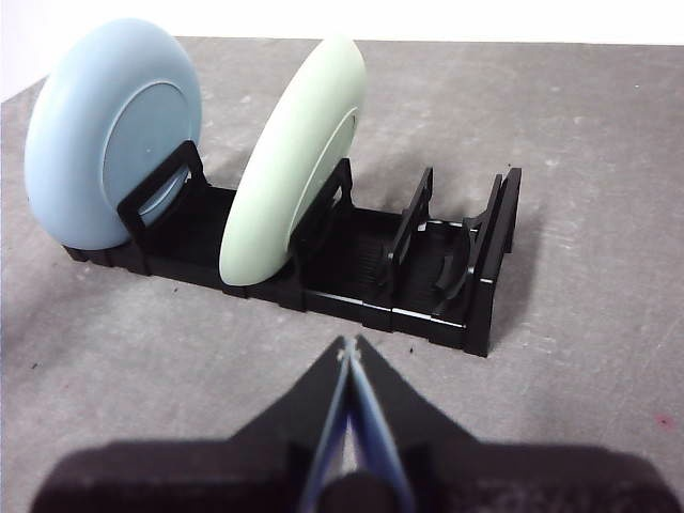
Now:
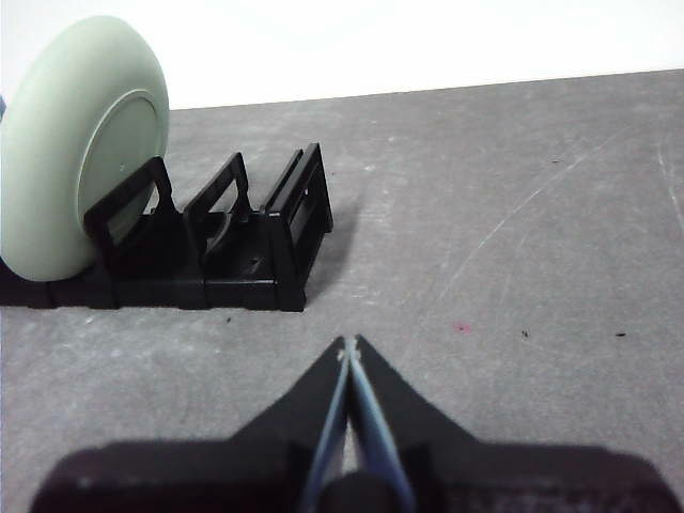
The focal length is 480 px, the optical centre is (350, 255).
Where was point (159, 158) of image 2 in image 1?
[347, 160]
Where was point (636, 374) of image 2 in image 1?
out of view
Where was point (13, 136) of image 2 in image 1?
[252, 192]
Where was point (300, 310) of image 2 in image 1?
[484, 356]
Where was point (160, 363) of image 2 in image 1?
hidden
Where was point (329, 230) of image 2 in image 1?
[509, 251]
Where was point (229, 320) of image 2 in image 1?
[411, 351]
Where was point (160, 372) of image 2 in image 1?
hidden
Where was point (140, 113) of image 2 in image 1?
[344, 131]
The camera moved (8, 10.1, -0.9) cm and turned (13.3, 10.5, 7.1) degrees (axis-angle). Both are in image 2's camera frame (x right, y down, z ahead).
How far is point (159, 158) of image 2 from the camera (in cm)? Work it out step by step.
Match in image 1: (347, 160)
Lens distortion: small
With the camera's turn undone = (347, 160) rotated by (-13.3, -10.5, -7.1) degrees = (254, 279)
Shift in y = 279 - 158 = 121 px
Pixels from centre = 279 - 255 = 24 px
Depth = (focal length × move down - pixels from centre × move ahead) / shift = (480 × 10.1 - 24 × (-0.9)) / 121 = (4848 - (-21.6)) / 121 = 4869.6 / 121 = 40.2 cm
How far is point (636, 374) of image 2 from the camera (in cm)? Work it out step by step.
Match in image 1: out of view, so can't triangulate
Depth ≈ 25.6 cm
